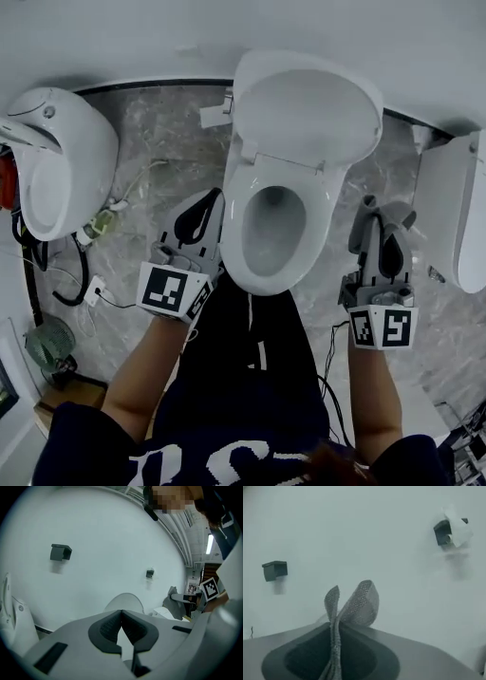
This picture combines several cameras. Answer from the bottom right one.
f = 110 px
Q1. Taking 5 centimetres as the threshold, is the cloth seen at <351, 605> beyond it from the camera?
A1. Yes.

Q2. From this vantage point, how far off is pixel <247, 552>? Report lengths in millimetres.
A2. 771 millimetres.

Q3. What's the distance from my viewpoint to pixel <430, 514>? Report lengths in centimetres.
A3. 56.4 centimetres.

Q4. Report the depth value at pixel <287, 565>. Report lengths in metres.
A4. 0.709 metres.

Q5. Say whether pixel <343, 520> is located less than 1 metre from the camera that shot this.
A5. Yes.

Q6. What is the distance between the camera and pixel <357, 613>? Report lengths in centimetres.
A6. 11.5 centimetres.

